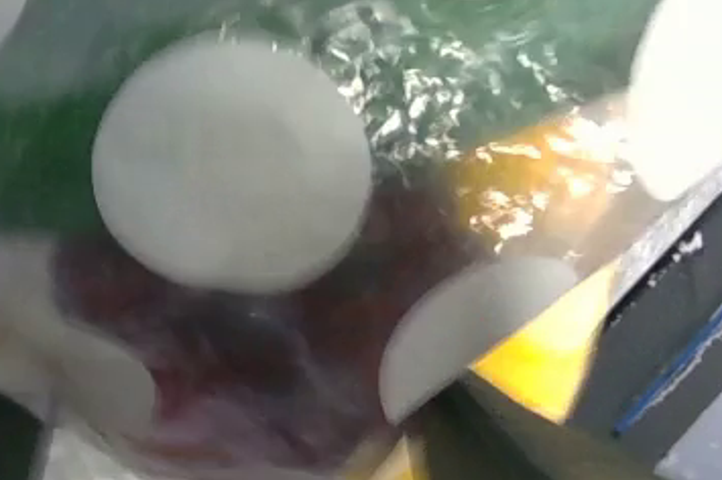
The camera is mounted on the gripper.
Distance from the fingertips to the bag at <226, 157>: 6.2cm.
